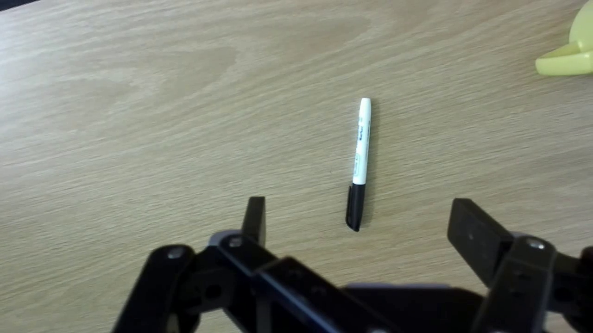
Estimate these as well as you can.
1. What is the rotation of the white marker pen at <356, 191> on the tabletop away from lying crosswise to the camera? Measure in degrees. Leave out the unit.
85
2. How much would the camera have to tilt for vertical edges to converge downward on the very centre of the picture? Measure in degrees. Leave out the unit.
14
